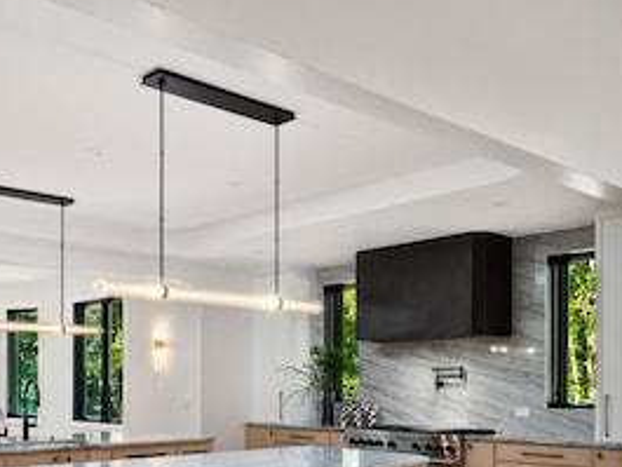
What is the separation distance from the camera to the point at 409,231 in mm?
7116

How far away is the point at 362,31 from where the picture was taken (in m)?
3.30

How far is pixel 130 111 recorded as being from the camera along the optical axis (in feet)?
15.1

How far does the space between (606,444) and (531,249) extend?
1.91 meters

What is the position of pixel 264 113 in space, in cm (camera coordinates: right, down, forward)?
(-28, -66, 466)

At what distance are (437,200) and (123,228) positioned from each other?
317 centimetres

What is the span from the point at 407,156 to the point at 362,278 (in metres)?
2.53

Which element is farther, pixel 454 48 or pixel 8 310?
pixel 8 310

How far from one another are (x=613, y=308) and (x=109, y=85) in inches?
156

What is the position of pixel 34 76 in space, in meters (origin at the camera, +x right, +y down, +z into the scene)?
(-1.40, -0.79, 4.06)

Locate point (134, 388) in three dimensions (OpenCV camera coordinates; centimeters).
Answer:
(-186, 163, 837)

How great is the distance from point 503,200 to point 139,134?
2.62 metres

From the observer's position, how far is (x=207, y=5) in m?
2.70

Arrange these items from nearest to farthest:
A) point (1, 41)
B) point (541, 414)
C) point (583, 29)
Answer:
point (1, 41) < point (583, 29) < point (541, 414)

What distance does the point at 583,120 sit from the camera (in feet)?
15.3

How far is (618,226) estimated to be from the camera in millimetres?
6186

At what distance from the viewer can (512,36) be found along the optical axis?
4.15 metres

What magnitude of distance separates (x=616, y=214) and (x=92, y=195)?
12.7 feet

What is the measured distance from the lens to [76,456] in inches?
220

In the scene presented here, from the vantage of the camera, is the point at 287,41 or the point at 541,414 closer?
the point at 287,41

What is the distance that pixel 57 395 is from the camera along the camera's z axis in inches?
372

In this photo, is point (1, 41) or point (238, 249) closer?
point (1, 41)

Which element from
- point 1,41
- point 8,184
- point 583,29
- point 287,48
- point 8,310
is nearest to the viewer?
point 287,48
